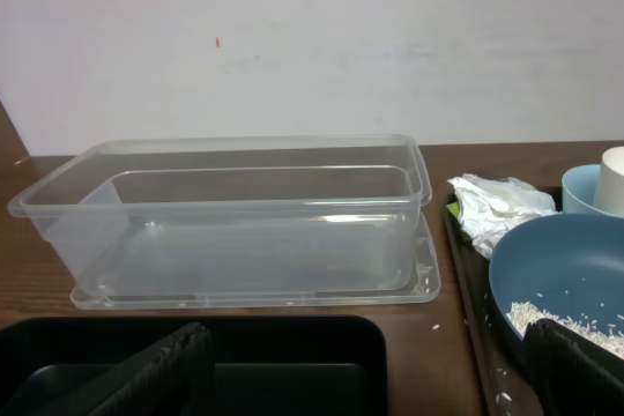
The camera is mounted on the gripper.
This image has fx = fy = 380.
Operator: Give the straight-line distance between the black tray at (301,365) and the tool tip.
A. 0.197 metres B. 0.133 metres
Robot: A
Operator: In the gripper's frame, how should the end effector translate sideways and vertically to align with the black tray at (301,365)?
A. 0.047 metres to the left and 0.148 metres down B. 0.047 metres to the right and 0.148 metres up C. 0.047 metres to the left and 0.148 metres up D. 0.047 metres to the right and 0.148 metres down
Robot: A
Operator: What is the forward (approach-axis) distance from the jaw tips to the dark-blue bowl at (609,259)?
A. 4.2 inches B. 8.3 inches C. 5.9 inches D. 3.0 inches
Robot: B
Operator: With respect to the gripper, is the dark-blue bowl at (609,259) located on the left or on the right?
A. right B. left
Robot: A
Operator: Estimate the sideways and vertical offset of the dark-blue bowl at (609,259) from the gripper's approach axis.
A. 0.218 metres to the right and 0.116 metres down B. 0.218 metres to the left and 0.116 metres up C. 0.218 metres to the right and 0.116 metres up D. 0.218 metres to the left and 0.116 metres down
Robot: A
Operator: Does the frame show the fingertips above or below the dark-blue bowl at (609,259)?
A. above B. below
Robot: B
